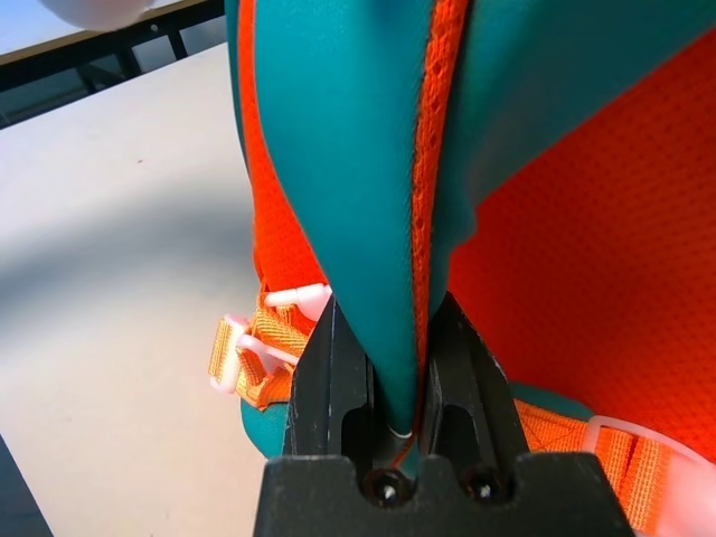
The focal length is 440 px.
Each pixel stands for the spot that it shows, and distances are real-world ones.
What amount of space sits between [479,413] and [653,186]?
79 mm

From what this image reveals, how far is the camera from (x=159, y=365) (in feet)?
1.00

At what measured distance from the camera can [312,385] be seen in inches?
3.35

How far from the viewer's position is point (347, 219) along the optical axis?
0.08 metres

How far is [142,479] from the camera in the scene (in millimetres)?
246

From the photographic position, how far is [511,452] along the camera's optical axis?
7.3 centimetres

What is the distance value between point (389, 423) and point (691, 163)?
94mm

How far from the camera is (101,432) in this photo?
271mm

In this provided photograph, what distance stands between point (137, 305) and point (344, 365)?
1.026ft

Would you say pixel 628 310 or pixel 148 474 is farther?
pixel 148 474

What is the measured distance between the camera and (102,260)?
15.86 inches

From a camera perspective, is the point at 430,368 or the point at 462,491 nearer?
the point at 462,491

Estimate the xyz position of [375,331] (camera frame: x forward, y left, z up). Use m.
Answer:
(0.088, -0.005, -0.013)

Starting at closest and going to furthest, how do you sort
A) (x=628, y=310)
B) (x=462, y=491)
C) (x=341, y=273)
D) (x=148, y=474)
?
(x=462, y=491) → (x=341, y=273) → (x=628, y=310) → (x=148, y=474)

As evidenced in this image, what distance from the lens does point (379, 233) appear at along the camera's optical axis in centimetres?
8.0

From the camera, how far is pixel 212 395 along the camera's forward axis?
28.0 centimetres

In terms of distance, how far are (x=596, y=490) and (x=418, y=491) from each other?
2.6 centimetres

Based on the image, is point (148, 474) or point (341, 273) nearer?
point (341, 273)

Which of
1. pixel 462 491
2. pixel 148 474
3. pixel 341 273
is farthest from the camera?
pixel 148 474

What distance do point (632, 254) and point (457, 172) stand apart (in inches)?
3.11

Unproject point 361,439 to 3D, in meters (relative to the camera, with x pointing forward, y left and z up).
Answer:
(0.083, -0.002, -0.032)

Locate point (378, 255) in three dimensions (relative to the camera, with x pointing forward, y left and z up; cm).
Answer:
(8.1, -0.5, 0.2)

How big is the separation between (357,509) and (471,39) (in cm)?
6.9
